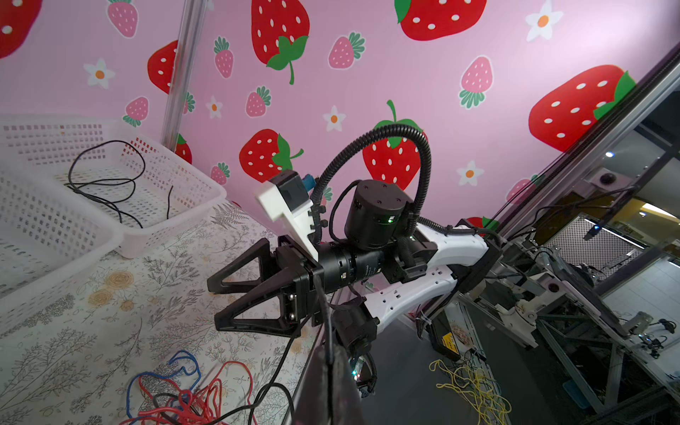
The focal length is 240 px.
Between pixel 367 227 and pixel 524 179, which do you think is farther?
pixel 524 179

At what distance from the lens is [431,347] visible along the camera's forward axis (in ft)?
2.38

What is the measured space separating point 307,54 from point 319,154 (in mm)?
240

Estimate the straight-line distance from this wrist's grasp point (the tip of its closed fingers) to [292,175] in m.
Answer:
0.17

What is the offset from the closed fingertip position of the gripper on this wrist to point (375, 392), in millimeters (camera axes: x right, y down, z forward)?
(100, 292, 421)

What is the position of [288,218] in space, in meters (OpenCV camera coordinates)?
(-0.041, -0.004, 0.233)

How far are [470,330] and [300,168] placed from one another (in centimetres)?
86.3

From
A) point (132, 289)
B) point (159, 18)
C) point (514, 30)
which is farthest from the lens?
point (159, 18)

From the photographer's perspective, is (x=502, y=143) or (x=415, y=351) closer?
(x=502, y=143)

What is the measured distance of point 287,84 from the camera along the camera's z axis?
0.66m

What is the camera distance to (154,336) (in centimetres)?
38.9

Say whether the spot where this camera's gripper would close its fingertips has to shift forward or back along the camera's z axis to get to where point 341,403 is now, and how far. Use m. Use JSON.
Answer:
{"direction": "back", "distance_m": 0.029}

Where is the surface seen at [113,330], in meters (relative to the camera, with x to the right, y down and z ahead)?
(-0.336, 0.155, 0.366)

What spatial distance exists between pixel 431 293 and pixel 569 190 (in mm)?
407

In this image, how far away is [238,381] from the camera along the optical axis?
1.320ft

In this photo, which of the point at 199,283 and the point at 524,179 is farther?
the point at 524,179

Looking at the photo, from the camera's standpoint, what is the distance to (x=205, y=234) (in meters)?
0.61

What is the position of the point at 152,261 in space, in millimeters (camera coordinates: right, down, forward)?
(-362, 72, 483)

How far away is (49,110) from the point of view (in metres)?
0.52

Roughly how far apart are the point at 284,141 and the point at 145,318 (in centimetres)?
52.3

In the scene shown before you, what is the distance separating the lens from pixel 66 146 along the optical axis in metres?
0.52

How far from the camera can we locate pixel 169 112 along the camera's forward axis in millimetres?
761

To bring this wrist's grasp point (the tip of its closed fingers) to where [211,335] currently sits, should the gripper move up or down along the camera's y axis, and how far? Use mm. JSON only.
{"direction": "down", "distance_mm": 141}

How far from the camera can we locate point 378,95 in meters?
0.61

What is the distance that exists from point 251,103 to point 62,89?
0.40 metres

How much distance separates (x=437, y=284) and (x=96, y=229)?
1.991ft

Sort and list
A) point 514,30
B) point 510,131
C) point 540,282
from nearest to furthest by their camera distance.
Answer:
point 514,30 → point 510,131 → point 540,282
